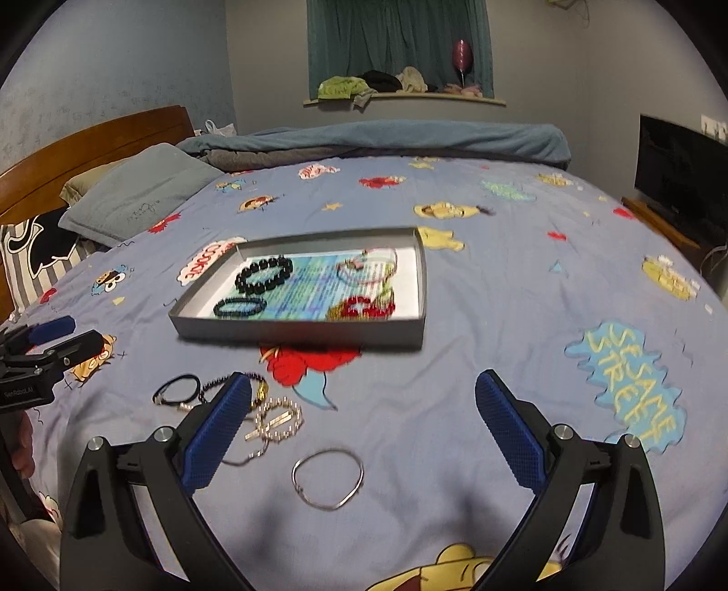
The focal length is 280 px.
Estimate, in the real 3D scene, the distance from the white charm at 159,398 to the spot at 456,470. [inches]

11.1 in.

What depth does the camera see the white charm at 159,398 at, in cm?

22.2 cm.

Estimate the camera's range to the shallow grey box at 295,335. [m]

0.258 m.

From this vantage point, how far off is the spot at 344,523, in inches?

5.0 in.

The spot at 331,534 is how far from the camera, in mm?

122 mm.

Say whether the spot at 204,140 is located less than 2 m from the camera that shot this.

Yep.

